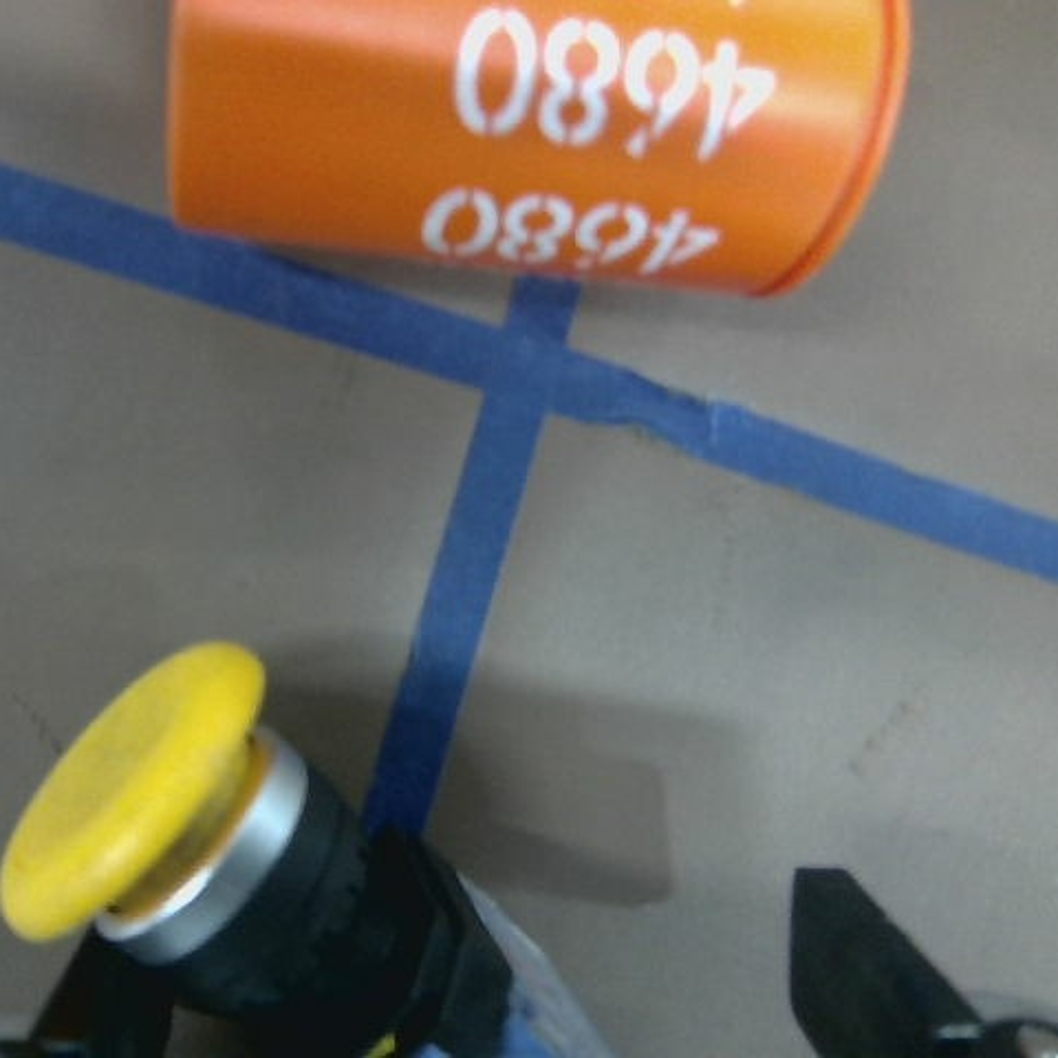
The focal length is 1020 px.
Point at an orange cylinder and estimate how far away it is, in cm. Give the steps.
Location: (697, 144)
Edges: (170, 147), (887, 147)
Size in pixels = 887 - 170 = 717 px
Real size: about 8.2 cm
Depth = focal length * real size / size in pixels = 1020 * 8.2 / 717 = 11.7 cm
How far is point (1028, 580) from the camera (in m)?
0.17
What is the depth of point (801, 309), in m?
0.17
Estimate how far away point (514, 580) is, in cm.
15.7
